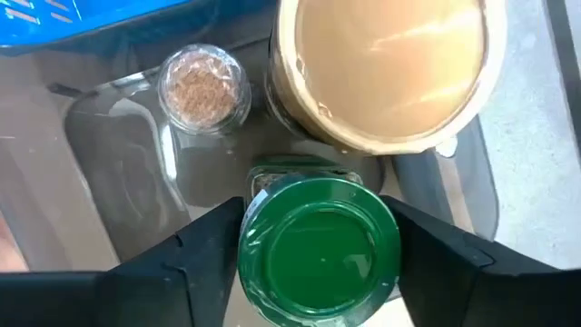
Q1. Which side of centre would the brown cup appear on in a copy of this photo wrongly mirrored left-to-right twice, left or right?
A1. right

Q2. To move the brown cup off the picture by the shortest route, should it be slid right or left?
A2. right

